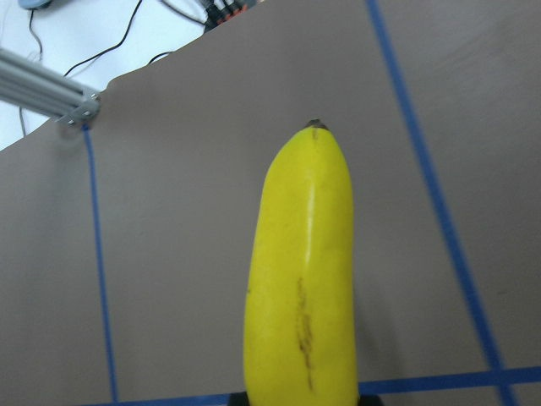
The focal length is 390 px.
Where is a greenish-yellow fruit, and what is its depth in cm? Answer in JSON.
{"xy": [299, 330], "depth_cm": 13.3}
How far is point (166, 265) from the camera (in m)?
0.438
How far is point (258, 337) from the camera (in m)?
0.139
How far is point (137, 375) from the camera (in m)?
0.434
